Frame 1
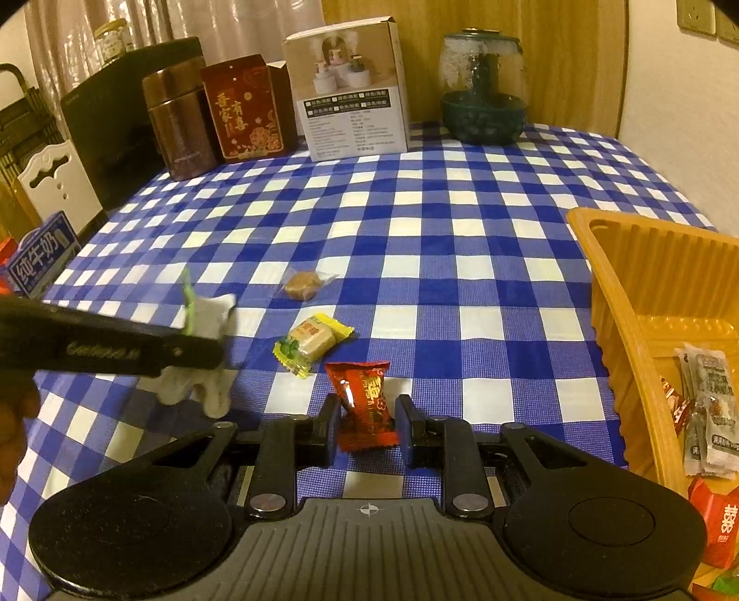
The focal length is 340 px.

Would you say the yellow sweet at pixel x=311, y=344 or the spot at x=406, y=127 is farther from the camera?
The spot at x=406, y=127

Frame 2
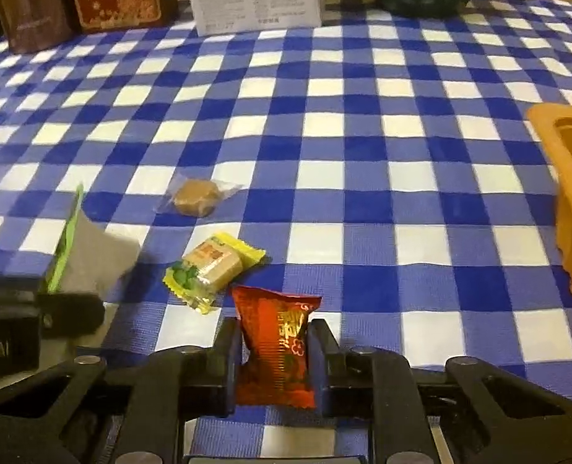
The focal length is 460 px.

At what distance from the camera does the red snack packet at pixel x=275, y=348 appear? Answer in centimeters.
Approximately 13.5 centimeters

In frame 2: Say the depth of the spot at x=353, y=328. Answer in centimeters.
Approximately 19.8 centimeters

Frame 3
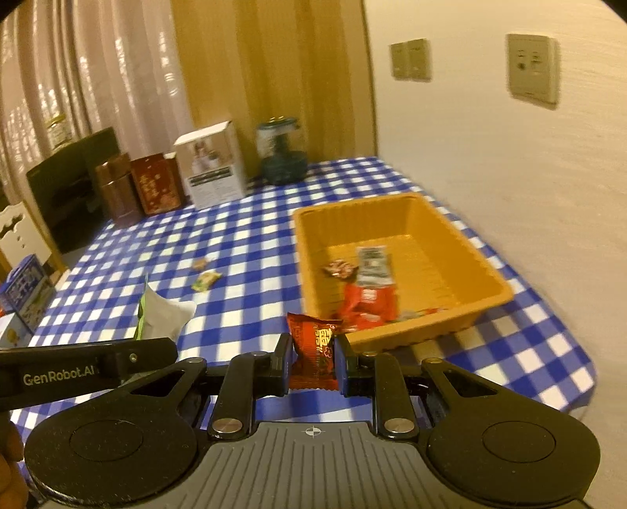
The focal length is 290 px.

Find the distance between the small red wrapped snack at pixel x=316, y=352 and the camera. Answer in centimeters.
Approximately 13.5 centimeters

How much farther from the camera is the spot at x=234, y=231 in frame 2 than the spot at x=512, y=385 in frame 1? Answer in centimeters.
7.2 centimeters

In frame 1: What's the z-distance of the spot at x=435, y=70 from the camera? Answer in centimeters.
Approximately 42.3 centimeters

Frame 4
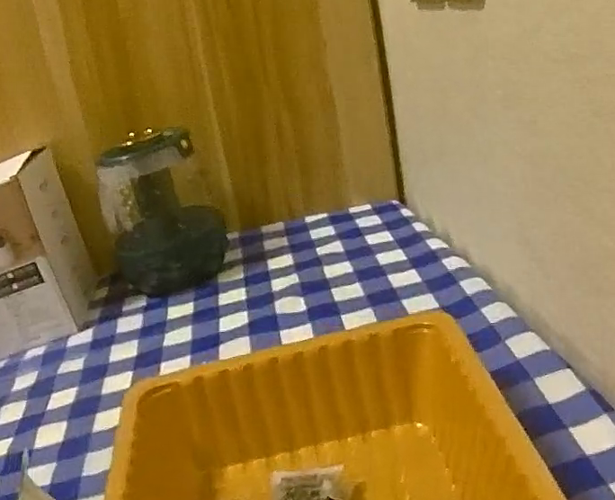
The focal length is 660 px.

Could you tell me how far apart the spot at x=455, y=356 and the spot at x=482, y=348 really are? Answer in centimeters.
Approximately 12.0 centimeters

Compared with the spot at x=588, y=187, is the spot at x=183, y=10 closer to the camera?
No

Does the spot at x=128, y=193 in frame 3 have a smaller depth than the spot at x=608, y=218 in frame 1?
No

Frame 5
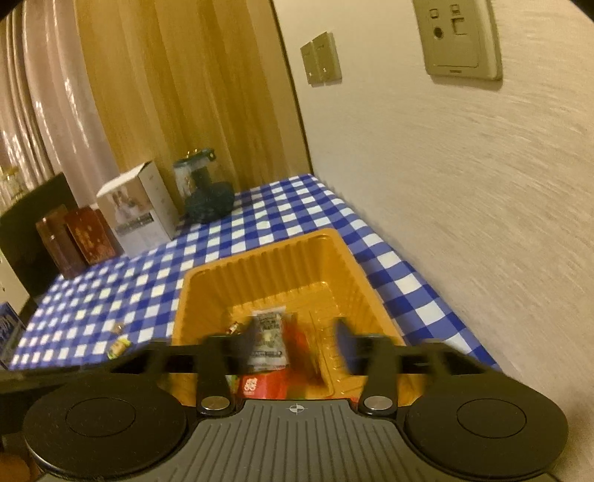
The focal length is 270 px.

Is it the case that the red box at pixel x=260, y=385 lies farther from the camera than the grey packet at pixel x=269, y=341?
No

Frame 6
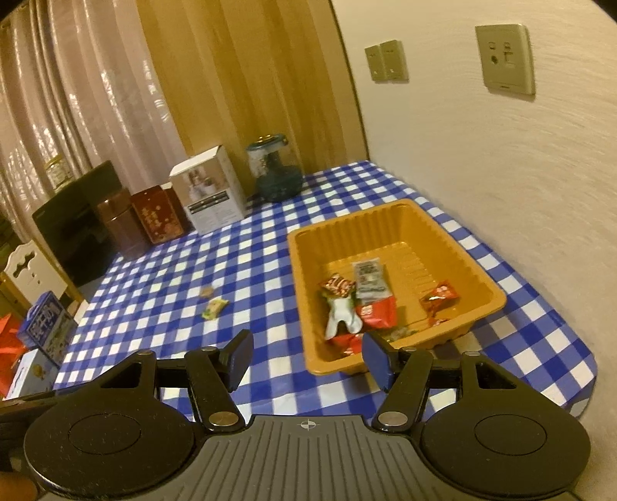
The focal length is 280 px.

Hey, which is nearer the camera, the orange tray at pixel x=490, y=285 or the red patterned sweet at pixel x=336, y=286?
The orange tray

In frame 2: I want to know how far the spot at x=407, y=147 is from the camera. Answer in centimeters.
Approximately 28.6 centimeters

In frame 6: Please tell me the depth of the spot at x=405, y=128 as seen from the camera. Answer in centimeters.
Approximately 53.5 centimeters

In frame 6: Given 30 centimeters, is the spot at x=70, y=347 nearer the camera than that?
No

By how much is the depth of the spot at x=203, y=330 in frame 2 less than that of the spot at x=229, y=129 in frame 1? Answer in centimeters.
22.6 centimeters

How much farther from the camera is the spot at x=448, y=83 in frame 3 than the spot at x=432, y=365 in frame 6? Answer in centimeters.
30.8 centimeters

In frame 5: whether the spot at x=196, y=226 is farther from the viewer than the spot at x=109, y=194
Yes

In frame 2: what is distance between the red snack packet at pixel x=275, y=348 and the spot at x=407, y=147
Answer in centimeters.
Approximately 19.3 centimeters

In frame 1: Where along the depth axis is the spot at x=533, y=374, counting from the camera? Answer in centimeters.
Approximately 17.6 centimeters

